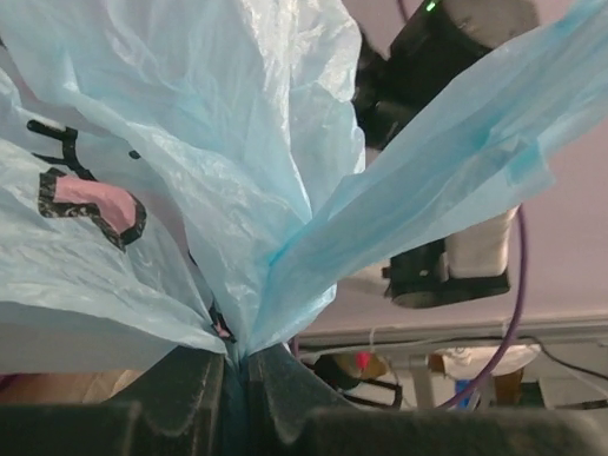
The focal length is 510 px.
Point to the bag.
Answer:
[105, 118]

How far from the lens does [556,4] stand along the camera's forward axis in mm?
686

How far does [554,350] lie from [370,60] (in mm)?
656

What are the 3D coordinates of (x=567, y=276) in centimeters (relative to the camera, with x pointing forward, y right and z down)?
(79.3, 38.3, 7.3)

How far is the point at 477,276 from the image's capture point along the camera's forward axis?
1.815ft

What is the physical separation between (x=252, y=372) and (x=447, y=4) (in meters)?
0.24

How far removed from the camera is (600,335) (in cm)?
77.8

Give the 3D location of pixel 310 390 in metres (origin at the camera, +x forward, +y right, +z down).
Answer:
(0.083, 0.001, 0.027)

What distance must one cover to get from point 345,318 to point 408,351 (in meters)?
0.12

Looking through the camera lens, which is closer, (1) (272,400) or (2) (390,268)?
(1) (272,400)

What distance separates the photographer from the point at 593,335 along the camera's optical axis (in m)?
0.78

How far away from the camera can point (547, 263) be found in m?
0.79

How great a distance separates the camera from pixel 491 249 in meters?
0.52

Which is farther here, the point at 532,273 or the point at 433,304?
the point at 532,273

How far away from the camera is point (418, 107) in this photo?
1.058 feet

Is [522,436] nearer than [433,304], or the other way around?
[522,436]

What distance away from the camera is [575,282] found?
0.80m

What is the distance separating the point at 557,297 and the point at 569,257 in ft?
0.22
